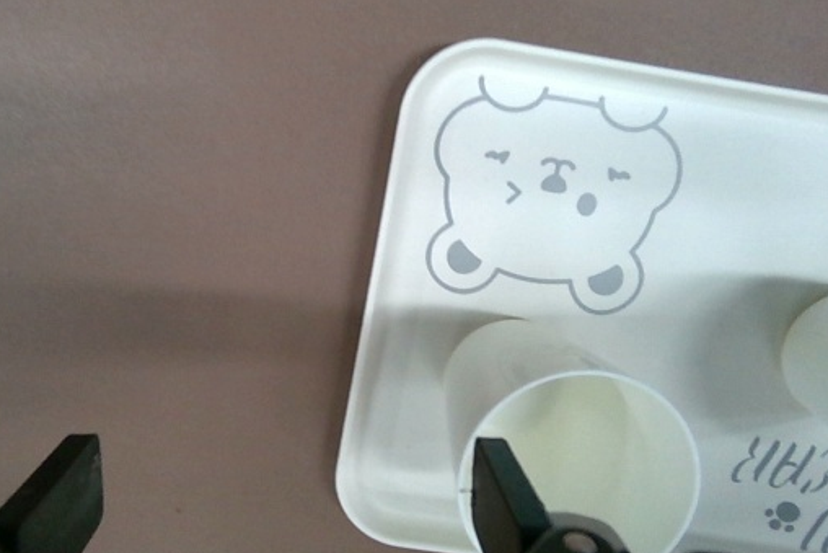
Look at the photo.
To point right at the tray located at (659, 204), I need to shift 15.3 centimetres to the right and 6.5 centimetres up.
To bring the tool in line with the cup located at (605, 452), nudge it right.
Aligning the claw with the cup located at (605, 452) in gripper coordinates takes 12.3 centimetres to the right and 3.5 centimetres down.
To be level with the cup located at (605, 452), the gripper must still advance 8.8 centimetres.
